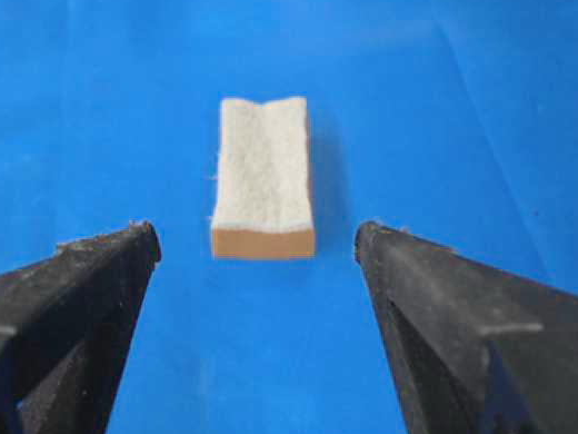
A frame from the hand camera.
> Distance of pixel x=271, y=394 from the lens in cm?
approx. 35.0 cm
> Work out how far pixel x=549, y=374 is from the camera's viewpoint. Report lengths in cm.
approx. 7.7 cm
> Please verify whether the lens is less than 19 cm from pixel x=276, y=165. True or false?
false
> Pixel x=283, y=376 is how far from the camera in cm?
approx. 35.6 cm
> Depth estimate for pixel x=53, y=125, please. Report lengths in cm.
approx. 47.7 cm
> Straight-line distance, pixel x=276, y=165 to pixel x=549, y=374 in cm?
approx. 35.8 cm
